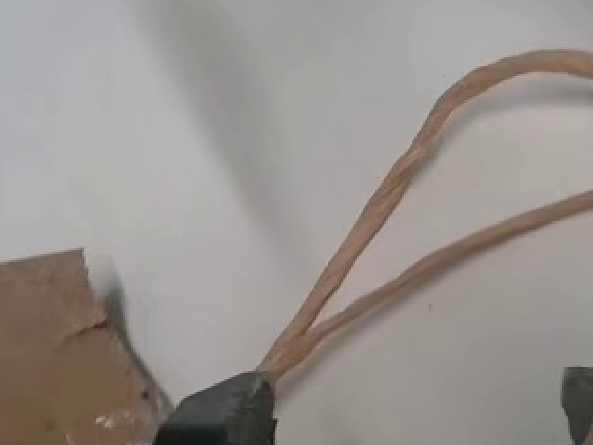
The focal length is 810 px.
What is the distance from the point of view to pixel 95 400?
0.497 feet

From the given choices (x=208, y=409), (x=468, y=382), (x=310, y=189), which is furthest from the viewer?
(x=310, y=189)

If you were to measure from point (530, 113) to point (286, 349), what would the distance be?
5.6 centimetres

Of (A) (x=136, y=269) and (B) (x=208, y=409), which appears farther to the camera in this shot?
(A) (x=136, y=269)

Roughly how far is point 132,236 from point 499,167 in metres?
0.08

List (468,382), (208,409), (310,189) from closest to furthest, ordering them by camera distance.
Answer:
(208,409) < (468,382) < (310,189)

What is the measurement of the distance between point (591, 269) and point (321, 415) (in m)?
0.05

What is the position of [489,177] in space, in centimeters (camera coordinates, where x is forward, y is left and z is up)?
(13.0, -3.1, 0.7)

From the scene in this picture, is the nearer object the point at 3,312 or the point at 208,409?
the point at 208,409

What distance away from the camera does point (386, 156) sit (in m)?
0.14

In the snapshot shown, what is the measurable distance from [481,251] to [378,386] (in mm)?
27

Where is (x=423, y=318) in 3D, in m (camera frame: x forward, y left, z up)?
(0.127, -0.020, -0.015)

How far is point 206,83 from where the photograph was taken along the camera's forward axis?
0.19 meters

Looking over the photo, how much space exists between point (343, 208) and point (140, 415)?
0.175ft

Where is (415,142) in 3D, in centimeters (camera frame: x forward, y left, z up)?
(14.1, -2.0, 1.3)

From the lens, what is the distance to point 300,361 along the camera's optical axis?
5.46 inches

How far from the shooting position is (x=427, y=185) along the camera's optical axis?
13.6cm

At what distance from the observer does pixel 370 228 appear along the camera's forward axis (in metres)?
0.14

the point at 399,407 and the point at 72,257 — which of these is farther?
the point at 72,257

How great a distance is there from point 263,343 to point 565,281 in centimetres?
5.3

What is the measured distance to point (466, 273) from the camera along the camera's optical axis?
4.98 inches

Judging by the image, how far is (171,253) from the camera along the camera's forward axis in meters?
0.17

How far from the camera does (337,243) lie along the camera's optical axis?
141mm
